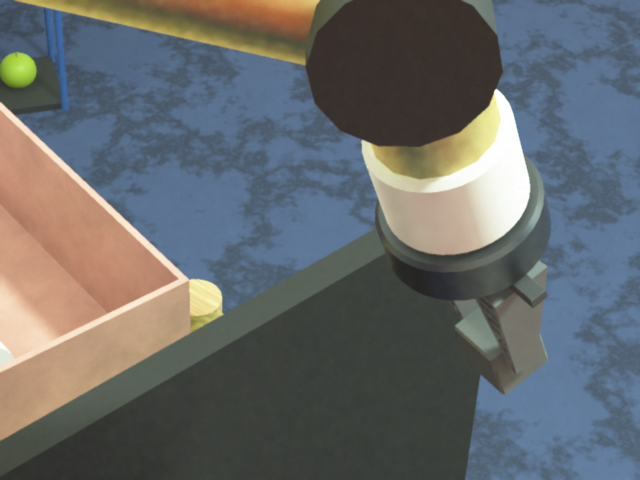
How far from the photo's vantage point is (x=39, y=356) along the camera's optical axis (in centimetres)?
111.3

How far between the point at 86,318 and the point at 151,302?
16.4cm

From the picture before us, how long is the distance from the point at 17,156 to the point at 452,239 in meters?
0.720

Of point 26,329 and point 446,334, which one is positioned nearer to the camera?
point 446,334

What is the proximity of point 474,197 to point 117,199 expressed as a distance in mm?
2259

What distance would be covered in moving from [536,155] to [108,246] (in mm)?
1878

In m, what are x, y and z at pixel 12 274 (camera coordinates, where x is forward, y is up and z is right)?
(1.344, -0.029, -0.261)

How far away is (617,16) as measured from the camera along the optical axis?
3.416 m

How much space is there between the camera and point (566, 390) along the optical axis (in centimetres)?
256.6

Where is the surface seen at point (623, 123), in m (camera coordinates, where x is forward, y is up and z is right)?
(3.123, 0.229, 0.597)

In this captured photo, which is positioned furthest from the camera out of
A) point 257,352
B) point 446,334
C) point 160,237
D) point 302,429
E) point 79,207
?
point 160,237

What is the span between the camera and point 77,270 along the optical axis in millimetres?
1329

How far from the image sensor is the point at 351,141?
3046 millimetres

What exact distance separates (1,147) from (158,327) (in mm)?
273

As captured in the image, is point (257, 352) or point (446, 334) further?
point (446, 334)

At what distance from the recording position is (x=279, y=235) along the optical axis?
2.830 metres

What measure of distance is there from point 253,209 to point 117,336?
1.730 m

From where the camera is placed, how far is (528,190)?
0.708 metres

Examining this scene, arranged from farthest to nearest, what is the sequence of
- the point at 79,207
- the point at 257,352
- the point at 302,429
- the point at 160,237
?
1. the point at 160,237
2. the point at 79,207
3. the point at 302,429
4. the point at 257,352

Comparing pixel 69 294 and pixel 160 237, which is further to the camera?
pixel 160 237

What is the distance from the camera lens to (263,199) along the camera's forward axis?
9.529 ft

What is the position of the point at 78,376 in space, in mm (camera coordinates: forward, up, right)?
(1152, -99, -175)

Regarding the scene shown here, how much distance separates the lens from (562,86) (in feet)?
10.534
